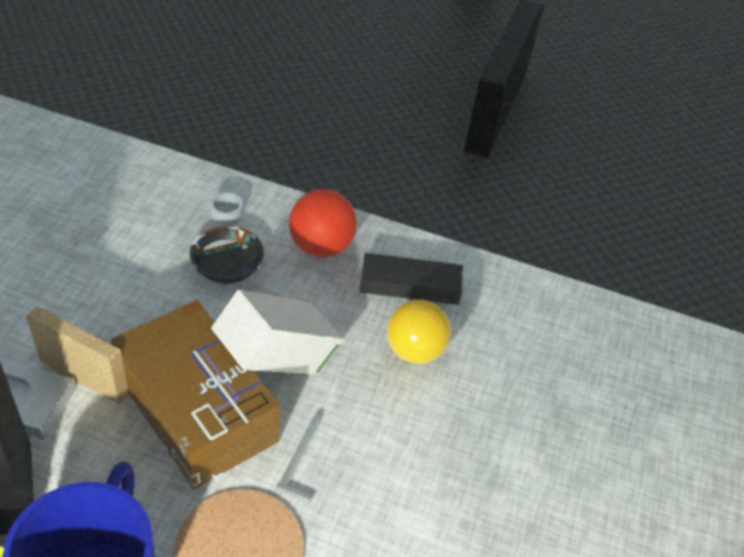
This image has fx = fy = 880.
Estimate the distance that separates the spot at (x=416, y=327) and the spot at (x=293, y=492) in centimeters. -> 17.6
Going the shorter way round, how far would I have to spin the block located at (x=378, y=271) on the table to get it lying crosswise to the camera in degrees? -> 5
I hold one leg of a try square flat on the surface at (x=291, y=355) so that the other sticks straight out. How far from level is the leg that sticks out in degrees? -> 0
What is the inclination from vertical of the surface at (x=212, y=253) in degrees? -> 89
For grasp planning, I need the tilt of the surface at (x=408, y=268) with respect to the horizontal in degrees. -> 0
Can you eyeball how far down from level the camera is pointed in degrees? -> 47
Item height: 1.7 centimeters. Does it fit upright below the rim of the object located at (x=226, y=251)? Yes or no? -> No
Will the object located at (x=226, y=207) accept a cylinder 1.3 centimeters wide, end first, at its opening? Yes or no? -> Yes
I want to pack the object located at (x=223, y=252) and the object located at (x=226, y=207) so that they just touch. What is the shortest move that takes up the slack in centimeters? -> 1.5
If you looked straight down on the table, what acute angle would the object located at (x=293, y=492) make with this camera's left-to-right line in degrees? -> 69
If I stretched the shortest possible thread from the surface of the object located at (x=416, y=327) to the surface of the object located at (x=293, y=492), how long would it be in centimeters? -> 9.0
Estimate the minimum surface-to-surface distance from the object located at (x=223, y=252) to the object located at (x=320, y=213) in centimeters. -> 2.9
